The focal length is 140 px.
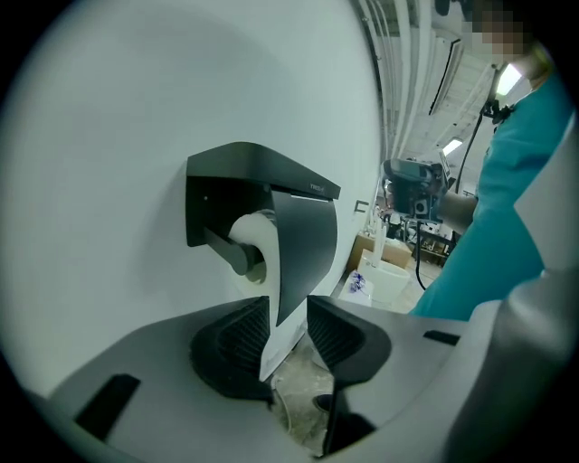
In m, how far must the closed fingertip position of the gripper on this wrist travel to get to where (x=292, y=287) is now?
0.012

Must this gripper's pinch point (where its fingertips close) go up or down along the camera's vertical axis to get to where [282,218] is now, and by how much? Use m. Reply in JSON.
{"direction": "up", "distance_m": 0.063}

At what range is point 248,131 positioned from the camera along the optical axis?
15.3cm

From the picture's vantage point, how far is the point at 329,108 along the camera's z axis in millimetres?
306

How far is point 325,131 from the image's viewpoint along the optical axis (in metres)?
0.322

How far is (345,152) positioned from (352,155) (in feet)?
0.493

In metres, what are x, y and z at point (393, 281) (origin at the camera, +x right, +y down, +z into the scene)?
(1.343, 0.641, 1.449)

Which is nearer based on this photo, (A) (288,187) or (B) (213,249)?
(A) (288,187)

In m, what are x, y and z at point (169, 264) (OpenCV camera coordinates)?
(-0.135, 0.037, 0.122)

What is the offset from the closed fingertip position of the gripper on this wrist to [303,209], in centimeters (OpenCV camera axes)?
(0.5, -7.4, 1.2)

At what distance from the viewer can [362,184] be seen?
1090 millimetres

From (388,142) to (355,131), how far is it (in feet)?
9.107

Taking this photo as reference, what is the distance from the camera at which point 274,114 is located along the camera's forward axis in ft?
0.574

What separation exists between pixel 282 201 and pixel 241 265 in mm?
66

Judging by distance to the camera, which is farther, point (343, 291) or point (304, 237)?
point (343, 291)

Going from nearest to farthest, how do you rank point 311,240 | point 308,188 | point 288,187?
point 288,187, point 308,188, point 311,240

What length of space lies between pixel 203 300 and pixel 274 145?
0.265 m

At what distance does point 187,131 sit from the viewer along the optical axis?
98 millimetres

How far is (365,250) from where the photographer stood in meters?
1.832

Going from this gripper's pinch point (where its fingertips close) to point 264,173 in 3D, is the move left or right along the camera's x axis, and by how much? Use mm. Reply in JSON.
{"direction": "left", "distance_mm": 22}

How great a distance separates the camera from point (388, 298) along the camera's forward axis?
1.534m

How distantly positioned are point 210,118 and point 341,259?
4.304ft

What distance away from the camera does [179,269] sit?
0.134m

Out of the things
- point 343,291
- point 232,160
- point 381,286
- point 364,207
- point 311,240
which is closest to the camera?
point 232,160

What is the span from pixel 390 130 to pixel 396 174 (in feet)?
9.857

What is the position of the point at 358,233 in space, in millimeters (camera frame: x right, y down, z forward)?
(1032, 27, 1910)

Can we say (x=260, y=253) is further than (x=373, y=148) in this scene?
No
